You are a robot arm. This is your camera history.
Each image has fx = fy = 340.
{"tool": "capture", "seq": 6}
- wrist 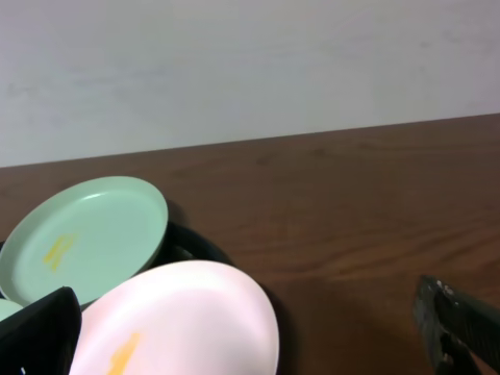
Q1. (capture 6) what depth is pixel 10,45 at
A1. 52.4 centimetres

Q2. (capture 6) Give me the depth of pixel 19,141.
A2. 61.0 centimetres

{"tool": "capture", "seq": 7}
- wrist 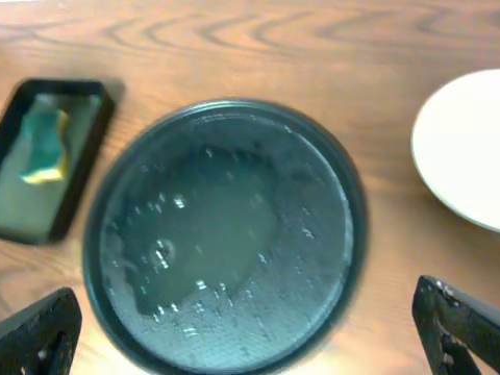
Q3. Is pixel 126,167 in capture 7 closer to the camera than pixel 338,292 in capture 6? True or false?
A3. false

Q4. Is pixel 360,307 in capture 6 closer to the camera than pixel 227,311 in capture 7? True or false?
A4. true

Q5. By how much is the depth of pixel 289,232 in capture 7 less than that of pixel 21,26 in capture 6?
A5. 9.7 centimetres

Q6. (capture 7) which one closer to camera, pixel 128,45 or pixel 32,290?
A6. pixel 32,290

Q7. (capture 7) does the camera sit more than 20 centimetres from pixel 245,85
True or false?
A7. true

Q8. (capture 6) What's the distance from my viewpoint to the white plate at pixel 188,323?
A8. 27.2 centimetres

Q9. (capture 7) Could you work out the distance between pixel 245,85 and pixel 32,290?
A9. 42.4 centimetres

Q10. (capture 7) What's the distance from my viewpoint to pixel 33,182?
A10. 52.0 centimetres

